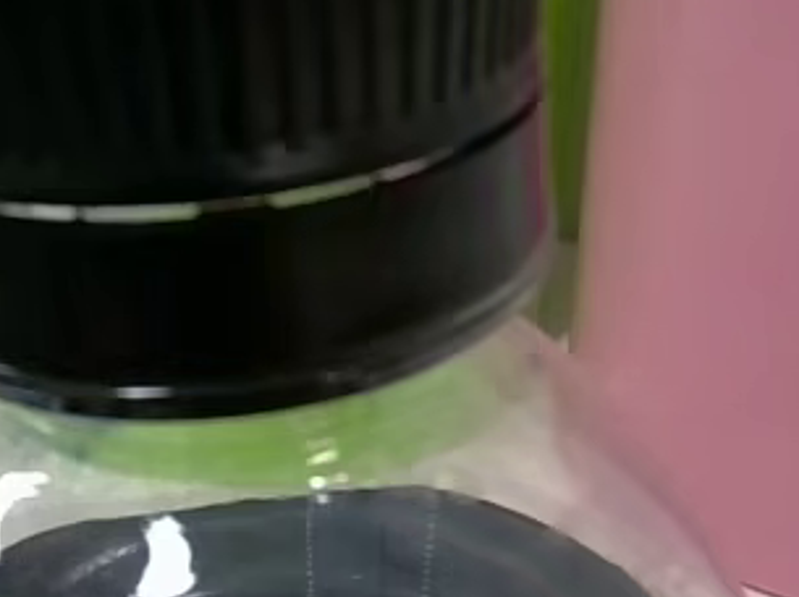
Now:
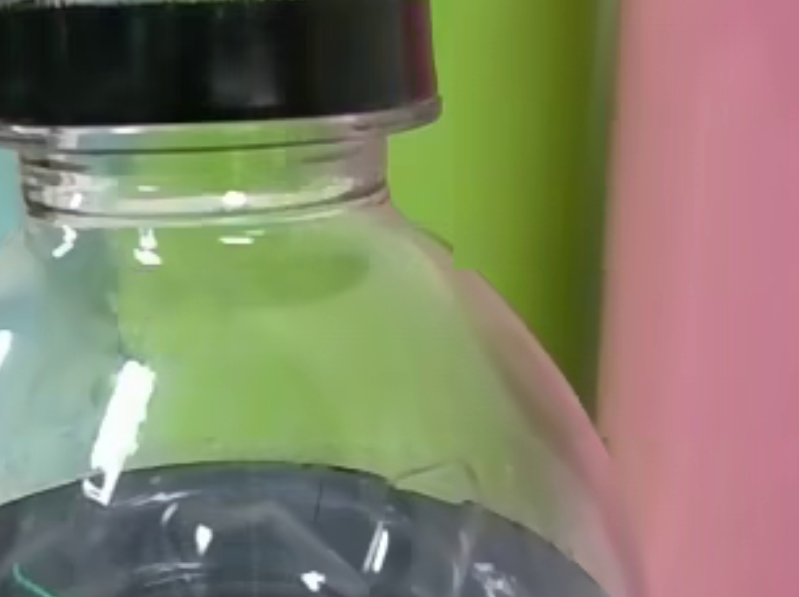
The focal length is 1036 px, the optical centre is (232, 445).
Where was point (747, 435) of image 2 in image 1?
[769, 134]
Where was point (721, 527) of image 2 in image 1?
[732, 249]
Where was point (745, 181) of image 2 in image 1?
out of view
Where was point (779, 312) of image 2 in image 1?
out of view
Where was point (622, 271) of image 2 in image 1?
out of view
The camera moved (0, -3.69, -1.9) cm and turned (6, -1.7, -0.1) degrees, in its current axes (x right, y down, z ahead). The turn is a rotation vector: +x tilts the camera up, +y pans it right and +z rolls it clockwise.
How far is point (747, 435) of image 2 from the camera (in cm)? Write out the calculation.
Same point in image 1: (769, 134)
Lens distortion: small
Without the rotation = (769, 134) rotated by (-6, 1.7, 0.1) degrees = (795, 246)
Disparity in y = 246 - 435 = -189 px
Pixels from centre = 246 - 445 = -199 px
Depth = (focal length × move down - pixels from centre × move ahead) / disparity = (1036 × (-3.69) - (-199) × (-1.9)) / (-189) = (-3822.84 - 378.1) / (-189) = -4200.94 / (-189) = 22.2 cm
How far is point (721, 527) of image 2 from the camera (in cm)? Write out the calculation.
Same point in image 1: (732, 249)
Lens distortion: small
Without the rotation = (732, 249) rotated by (-6, 1.7, 0.1) degrees = (763, 358)
Disparity in y = 358 - 527 = -169 px
Pixels from centre = 358 - 445 = -87 px
Depth = (focal length × move down - pixels from centre × move ahead) / disparity = (1036 × (-3.69) - (-87) × (-1.9)) / (-169) = (-3822.84 - 165.3) / (-169) = -3988.14 / (-169) = 23.6 cm
